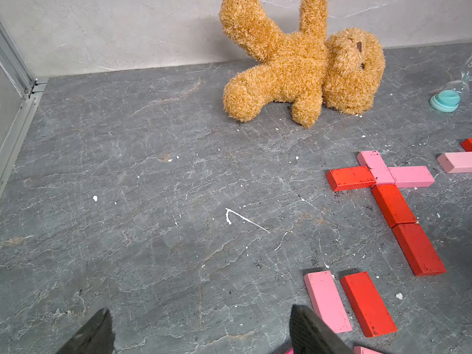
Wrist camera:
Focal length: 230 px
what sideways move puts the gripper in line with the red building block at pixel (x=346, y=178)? 22cm right
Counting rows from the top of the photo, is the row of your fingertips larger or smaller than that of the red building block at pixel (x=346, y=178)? larger
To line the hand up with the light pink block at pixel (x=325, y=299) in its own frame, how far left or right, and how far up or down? 14cm right and 13cm down
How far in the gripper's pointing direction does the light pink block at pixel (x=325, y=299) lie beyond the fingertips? 12cm
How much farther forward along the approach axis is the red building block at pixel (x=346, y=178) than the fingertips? 26cm
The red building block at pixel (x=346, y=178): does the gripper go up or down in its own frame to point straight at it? down
